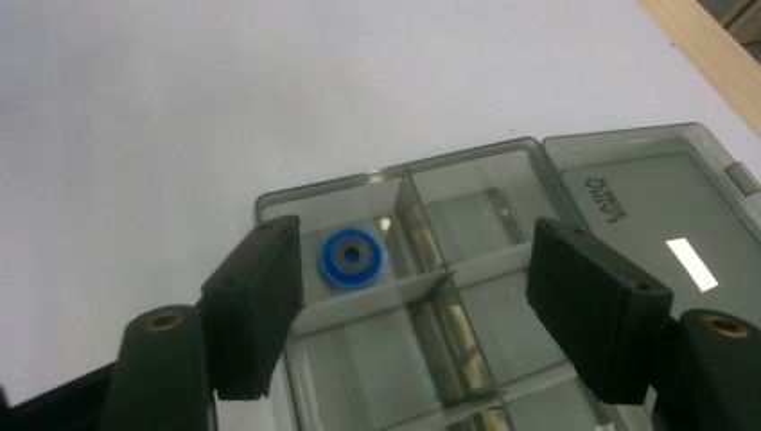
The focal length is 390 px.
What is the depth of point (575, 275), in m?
0.082
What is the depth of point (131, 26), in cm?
24.4
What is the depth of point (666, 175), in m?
0.229
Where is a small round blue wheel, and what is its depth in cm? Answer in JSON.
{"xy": [352, 248], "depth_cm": 18.6}
